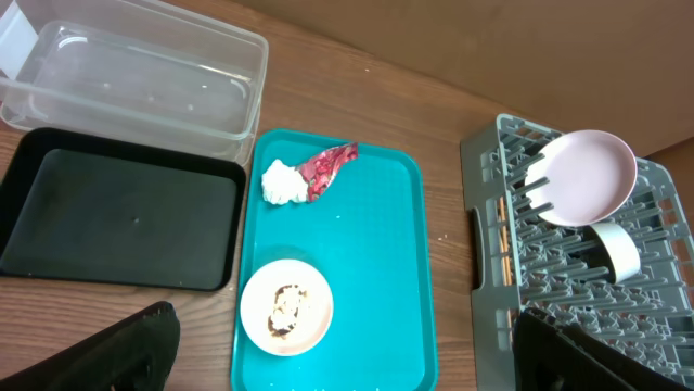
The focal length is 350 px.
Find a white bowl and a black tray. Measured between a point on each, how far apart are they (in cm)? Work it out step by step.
White bowl: at (285, 272), depth ≈ 48.3 cm
Black tray: at (121, 210), depth ≈ 47.1 cm
Offset in the image plane ≈ 23.5 cm
Depth offset = 48.3 − 47.1 = 1.2 cm
Distance = √(offset in the image plane² + depth offset²) = √(23.5² + 1.2²) = 23.5 cm
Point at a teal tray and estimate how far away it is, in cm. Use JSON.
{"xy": [355, 232], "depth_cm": 58.0}
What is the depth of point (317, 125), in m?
0.630
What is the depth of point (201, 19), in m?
0.502
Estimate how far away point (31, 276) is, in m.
0.402
